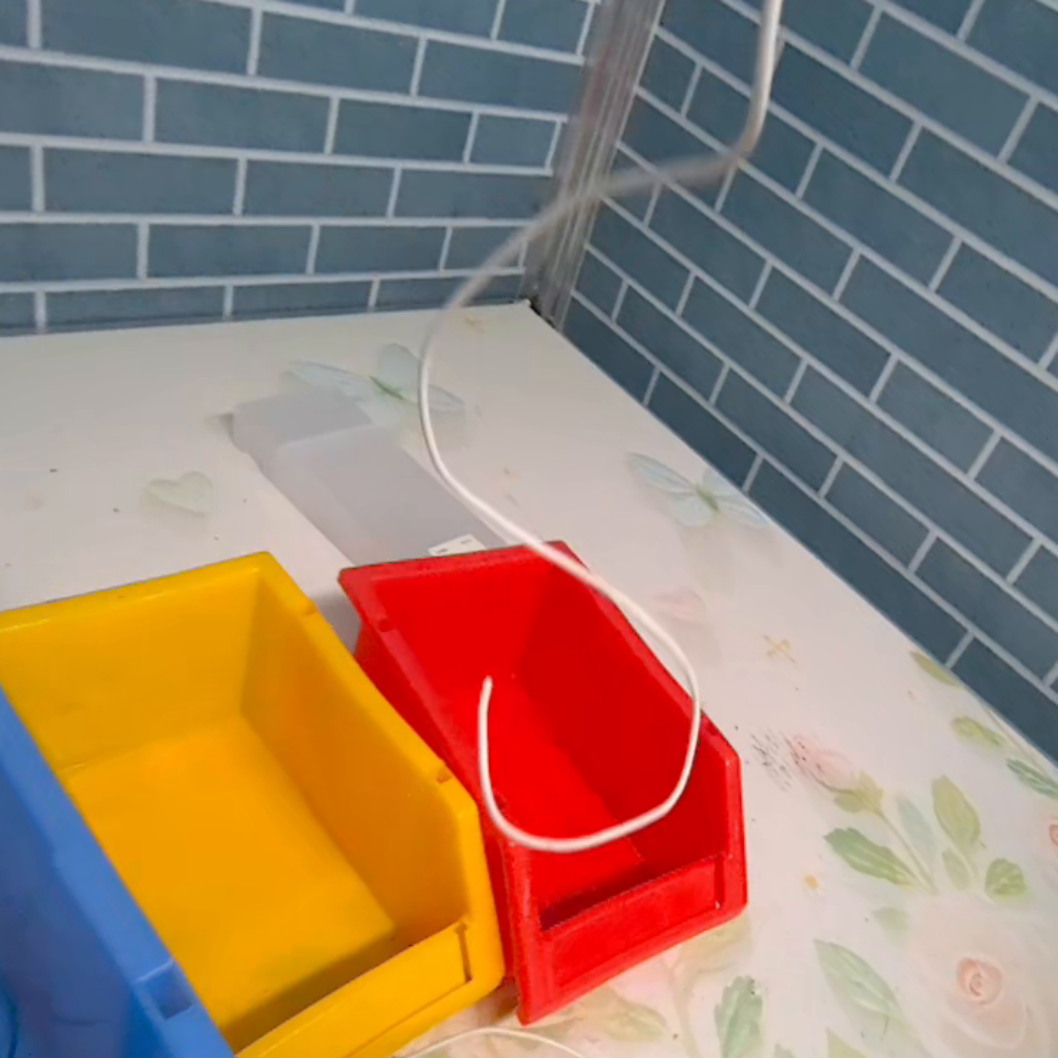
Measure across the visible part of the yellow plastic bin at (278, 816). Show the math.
Real size ≈ 17.9 cm
Edge pixels: (140, 584), (413, 1037)
Size in pixels = √((413 - 140)² + (1037 - 584)²) = 529 px
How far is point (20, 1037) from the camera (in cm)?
30.4
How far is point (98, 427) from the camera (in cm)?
51.5
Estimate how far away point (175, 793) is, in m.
0.381
